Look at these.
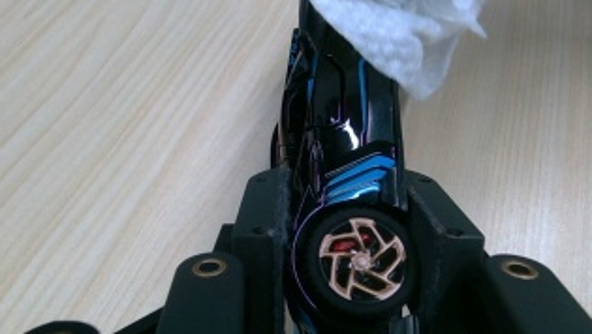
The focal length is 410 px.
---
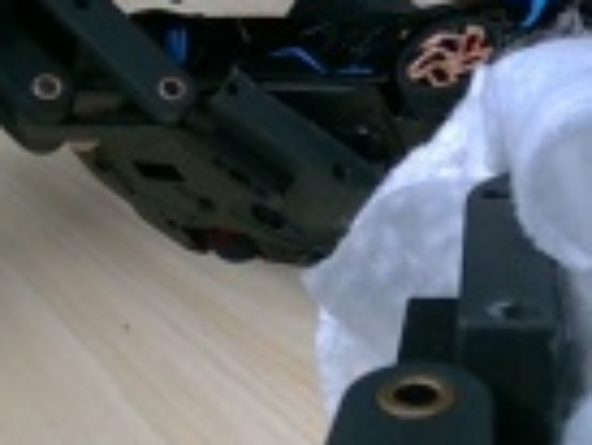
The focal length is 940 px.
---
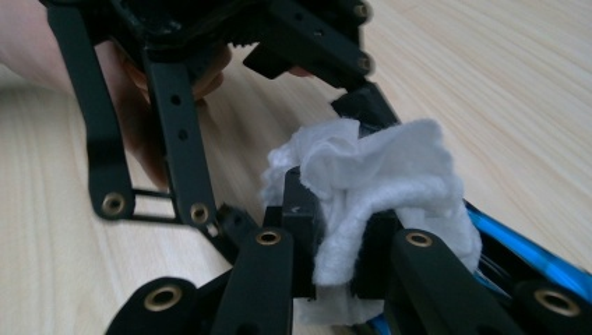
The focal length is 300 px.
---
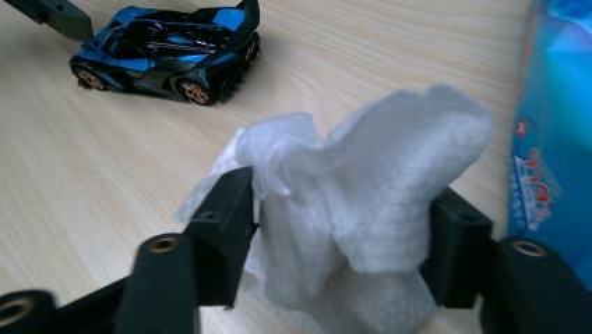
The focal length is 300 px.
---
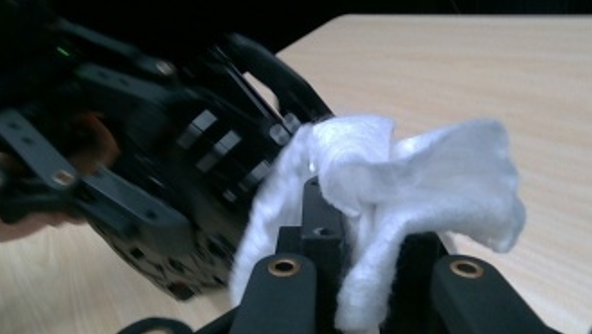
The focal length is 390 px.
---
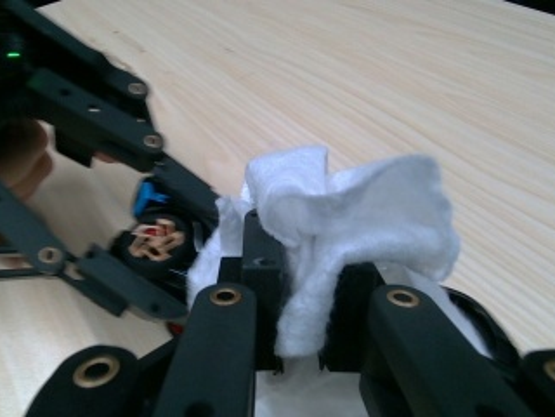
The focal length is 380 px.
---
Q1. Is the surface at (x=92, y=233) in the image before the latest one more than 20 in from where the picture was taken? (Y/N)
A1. N.

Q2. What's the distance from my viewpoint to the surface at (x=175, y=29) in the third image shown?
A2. The estimated depth of the surface at (x=175, y=29) in the third image shown from the camera is 3.5 in.

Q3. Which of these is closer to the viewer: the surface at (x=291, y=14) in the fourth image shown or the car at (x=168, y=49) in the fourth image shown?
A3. Of the two, the surface at (x=291, y=14) in the fourth image shown and the car at (x=168, y=49) in the fourth image shown, the one nearest the camera is the car at (x=168, y=49) in the fourth image shown.

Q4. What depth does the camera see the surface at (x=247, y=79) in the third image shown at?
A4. Relative to the camera, the surface at (x=247, y=79) in the third image shown sits at a depth of 7.8 in.

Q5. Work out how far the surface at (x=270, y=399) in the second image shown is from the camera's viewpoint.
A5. The camera is separated from the surface at (x=270, y=399) in the second image shown by 8.8 in.

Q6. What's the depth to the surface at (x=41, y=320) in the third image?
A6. Measured from the camera, the surface at (x=41, y=320) in the third image is 4.9 in away.

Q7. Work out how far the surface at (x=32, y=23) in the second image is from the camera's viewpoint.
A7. The surface at (x=32, y=23) in the second image sits 7.7 in from the camera.

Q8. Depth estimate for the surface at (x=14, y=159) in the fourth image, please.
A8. Along the camera's viewing axis, the surface at (x=14, y=159) in the fourth image is 7.7 in out.

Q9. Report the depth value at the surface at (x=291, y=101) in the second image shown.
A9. The surface at (x=291, y=101) in the second image shown appears at a camera distance of 7.8 in.

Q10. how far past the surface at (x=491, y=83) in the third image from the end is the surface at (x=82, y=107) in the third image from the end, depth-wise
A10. The difference in camera distance, the surface at (x=82, y=107) in the third image from the end minus the surface at (x=491, y=83) in the third image from the end, is 2.0 in.

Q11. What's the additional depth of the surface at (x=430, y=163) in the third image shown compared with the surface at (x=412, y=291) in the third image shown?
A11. With the surface at (x=412, y=291) in the third image shown set to zero depth, the surface at (x=430, y=163) in the third image shown sits at 0.8 in.

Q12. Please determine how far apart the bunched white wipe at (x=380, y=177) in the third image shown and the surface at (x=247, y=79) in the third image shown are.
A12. The actual distance between the bunched white wipe at (x=380, y=177) in the third image shown and the surface at (x=247, y=79) in the third image shown is close to 5.7 in.

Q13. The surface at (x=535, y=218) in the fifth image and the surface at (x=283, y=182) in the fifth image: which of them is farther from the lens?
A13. Of the surface at (x=535, y=218) in the fifth image and the surface at (x=283, y=182) in the fifth image, the one with the larger depth is the surface at (x=535, y=218) in the fifth image.

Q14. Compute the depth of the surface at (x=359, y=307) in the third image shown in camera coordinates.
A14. Seen from the camera, the surface at (x=359, y=307) in the third image shown lies at a depth of 3.2 in.

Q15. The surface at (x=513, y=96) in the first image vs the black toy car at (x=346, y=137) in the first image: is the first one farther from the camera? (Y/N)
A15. Y.

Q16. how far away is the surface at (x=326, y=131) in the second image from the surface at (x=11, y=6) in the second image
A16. In the real scene, the surface at (x=11, y=6) in the second image and the surface at (x=326, y=131) in the second image are separated by 2.6 in, point to point.

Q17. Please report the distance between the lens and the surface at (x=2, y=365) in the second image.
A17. The distance from the camera to the surface at (x=2, y=365) in the second image is 10.8 in.

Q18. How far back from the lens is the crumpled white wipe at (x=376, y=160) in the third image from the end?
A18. The camera depth at the crumpled white wipe at (x=376, y=160) in the third image from the end is 3.5 in.

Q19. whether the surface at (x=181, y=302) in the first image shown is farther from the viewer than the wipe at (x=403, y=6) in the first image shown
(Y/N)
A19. N.

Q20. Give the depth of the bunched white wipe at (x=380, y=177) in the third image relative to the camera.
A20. Relative to the camera, the bunched white wipe at (x=380, y=177) in the third image sits at a depth of 3.1 in.

